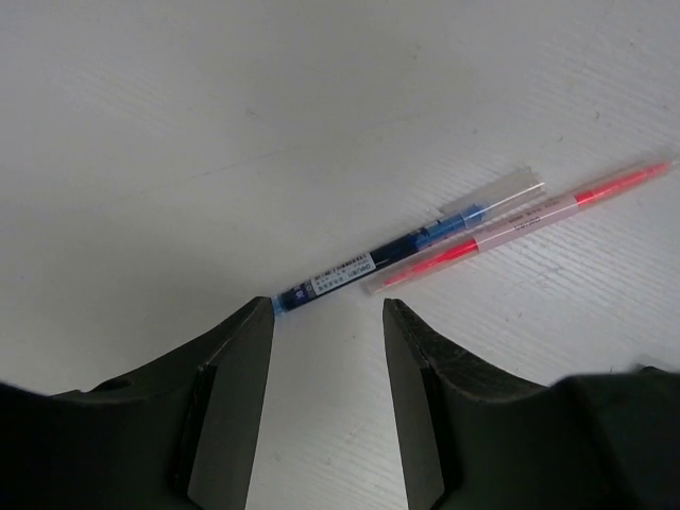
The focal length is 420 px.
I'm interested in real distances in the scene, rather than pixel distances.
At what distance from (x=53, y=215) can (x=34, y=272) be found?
0.098 ft

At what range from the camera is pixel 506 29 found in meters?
0.193

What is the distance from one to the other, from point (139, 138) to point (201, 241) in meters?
0.059

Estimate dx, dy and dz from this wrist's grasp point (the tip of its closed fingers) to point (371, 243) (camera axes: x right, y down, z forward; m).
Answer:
(0.019, -0.024, 0.046)

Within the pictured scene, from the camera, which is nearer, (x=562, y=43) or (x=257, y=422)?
(x=257, y=422)

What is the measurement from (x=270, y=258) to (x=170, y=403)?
136 mm

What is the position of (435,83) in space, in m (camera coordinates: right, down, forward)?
(0.043, -0.083, 0.194)

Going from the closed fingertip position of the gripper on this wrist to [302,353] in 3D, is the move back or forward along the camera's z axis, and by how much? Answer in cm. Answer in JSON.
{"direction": "forward", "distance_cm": 4.8}

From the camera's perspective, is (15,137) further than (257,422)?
Yes

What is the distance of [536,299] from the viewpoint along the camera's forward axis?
0.193 meters

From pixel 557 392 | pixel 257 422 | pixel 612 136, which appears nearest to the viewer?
pixel 557 392

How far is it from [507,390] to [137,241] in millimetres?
186

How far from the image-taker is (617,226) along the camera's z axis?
19.2 cm

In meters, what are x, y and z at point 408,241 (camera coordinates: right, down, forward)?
(0.030, -0.009, 0.188)

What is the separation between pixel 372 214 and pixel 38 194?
16.4cm

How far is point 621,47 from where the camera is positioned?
0.191m

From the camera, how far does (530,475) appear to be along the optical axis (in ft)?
0.134

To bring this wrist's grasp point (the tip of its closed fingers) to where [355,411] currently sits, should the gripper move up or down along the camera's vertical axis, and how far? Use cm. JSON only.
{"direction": "down", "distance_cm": 5.5}

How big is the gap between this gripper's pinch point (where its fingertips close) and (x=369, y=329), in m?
0.053

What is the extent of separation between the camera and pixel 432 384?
7.4cm

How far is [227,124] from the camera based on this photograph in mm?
198

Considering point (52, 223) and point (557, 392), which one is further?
point (52, 223)

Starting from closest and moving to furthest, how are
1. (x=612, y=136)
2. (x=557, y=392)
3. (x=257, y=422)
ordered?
(x=557, y=392)
(x=257, y=422)
(x=612, y=136)

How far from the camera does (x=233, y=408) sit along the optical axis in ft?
0.319

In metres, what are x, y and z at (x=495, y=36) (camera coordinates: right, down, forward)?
(0.071, -0.105, 0.193)

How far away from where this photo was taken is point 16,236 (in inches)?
7.99

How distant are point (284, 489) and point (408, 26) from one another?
0.229m
